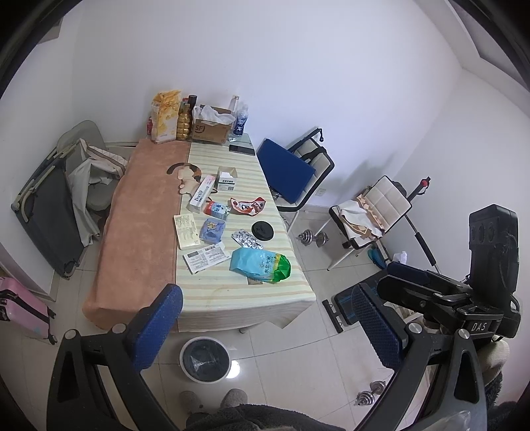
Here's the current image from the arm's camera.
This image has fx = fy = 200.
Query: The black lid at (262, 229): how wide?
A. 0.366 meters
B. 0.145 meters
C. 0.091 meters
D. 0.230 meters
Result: C
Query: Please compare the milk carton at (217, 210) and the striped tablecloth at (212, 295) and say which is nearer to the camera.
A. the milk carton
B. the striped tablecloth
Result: B
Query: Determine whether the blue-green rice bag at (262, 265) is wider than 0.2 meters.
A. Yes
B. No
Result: B
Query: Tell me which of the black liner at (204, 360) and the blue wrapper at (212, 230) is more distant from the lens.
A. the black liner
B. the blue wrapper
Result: A
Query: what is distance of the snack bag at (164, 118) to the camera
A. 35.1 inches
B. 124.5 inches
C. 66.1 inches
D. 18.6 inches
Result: A
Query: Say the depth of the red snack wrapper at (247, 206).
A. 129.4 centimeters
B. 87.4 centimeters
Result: B
